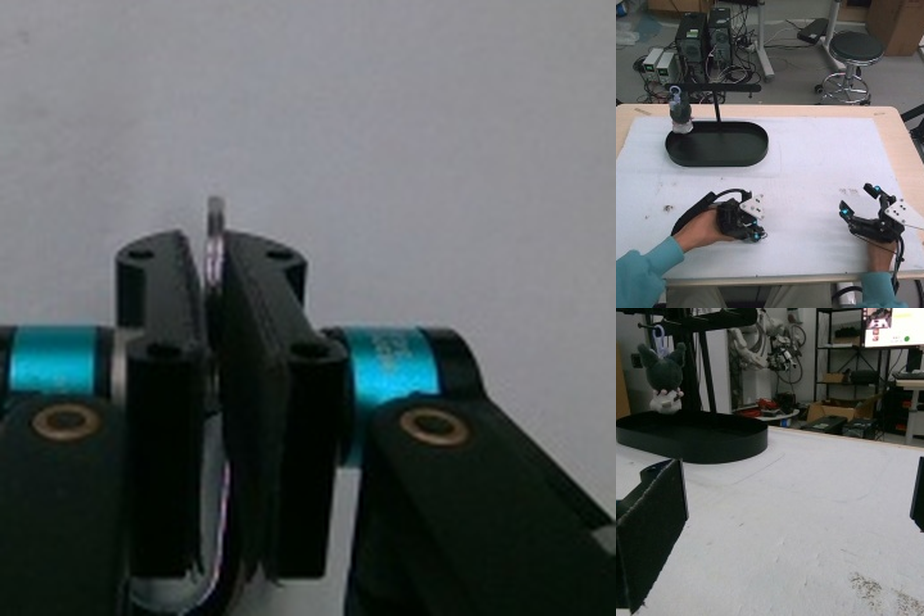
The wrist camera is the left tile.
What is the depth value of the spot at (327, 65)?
5.5 inches

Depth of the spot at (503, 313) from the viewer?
5.4 inches

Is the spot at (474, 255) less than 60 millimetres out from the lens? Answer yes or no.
No

